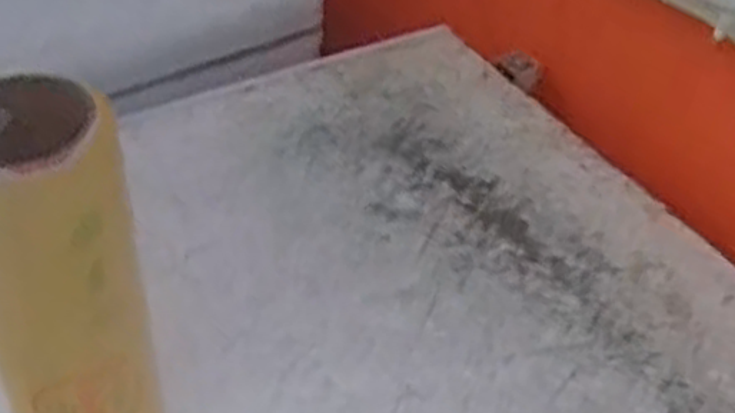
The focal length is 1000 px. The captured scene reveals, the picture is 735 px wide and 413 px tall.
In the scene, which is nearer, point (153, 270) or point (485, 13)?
point (153, 270)

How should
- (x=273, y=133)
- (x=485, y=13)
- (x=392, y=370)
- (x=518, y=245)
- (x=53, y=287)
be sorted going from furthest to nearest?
(x=485, y=13), (x=273, y=133), (x=518, y=245), (x=392, y=370), (x=53, y=287)

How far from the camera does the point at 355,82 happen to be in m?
1.157

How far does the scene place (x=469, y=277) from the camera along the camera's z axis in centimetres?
90.7

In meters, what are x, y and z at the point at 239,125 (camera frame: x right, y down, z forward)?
(-0.136, -0.087, 1.061)

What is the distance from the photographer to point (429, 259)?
0.922 meters

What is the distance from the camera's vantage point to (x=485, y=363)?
0.833 meters

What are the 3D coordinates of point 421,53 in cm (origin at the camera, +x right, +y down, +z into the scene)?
(6.4, -18.3, 121.3)

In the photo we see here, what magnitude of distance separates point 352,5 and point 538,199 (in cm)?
47.2

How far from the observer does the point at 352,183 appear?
1023 millimetres

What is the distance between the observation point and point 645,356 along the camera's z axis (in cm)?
84.6

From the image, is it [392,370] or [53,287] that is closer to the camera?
[53,287]

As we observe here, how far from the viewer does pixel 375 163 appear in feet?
3.447

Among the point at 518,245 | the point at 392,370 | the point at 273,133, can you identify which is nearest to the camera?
the point at 392,370

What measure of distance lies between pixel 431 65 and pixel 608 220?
313mm

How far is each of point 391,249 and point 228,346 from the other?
18.9 cm

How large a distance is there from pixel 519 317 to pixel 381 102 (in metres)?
0.349

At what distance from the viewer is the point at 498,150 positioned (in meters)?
1.065

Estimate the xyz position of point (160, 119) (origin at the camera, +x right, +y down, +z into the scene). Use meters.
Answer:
(-0.213, -0.090, 1.023)

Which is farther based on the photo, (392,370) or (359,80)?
(359,80)

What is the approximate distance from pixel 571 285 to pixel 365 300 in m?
0.187

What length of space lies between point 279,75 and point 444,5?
27.1cm

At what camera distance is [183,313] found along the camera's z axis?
33.79 inches
